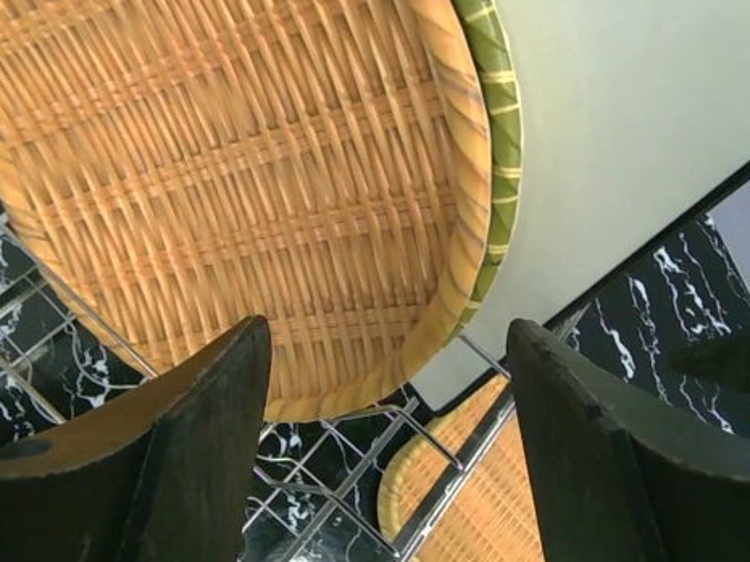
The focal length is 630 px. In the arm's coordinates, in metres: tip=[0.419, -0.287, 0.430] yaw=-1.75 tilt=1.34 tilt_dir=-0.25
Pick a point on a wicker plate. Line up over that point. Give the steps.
Wicker plate: at (226, 96)
Going straight down, the gripper lands at: (347, 380)
Error right in the image ≈ -0.047 m
Error up in the image ≈ 0.072 m
Image right, in the arm's axes = (cos(yaw), sin(yaw)) = (cos(-1.75), sin(-1.75)) = (-0.178, -0.984)
Image up, in the arm's axes = (-sin(yaw), cos(yaw)) = (0.984, -0.178)
Move = error right × image right + error up × image up = -0.047 × (-0.178, -0.984) + 0.072 × (0.984, -0.178) = (0.079, 0.033) m
Target = tip + move = (0.419, -0.287) + (0.079, 0.033) = (0.498, -0.254) m
Distance to move = √(0.079² + 0.033²) = 0.086 m
Lined up before moving (within 0.02 m)? 0.086 ≥ 0.02, so no
